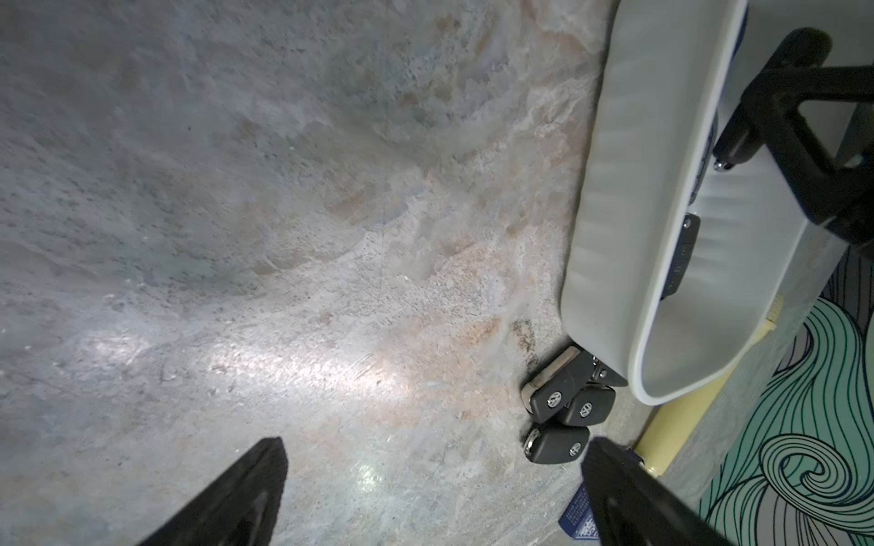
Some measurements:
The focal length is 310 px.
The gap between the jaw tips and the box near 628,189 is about 15.3 cm.
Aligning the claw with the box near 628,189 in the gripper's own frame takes 10.3 cm to the right and 5.4 cm up.
